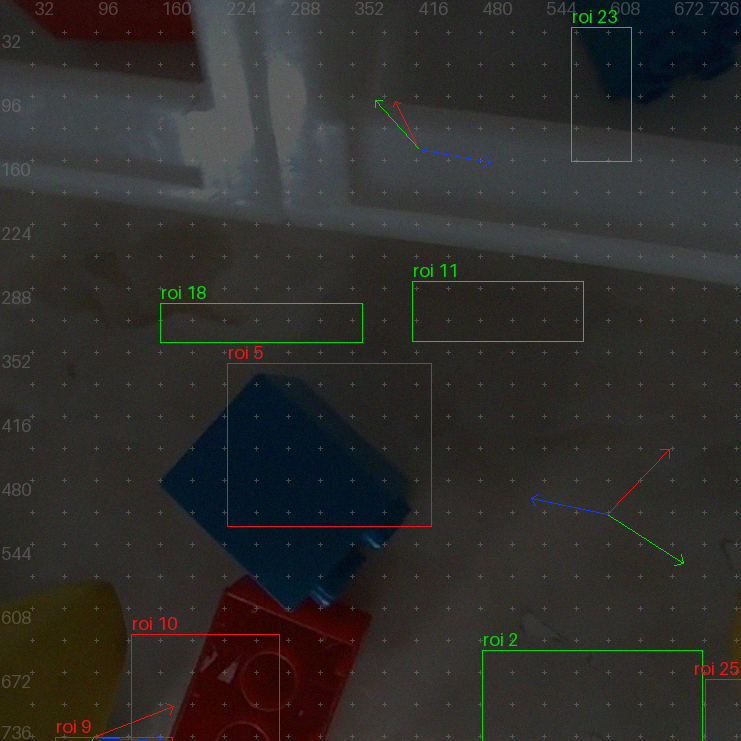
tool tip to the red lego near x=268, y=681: 7.1cm
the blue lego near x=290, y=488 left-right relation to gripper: left
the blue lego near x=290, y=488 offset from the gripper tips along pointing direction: 4.3cm
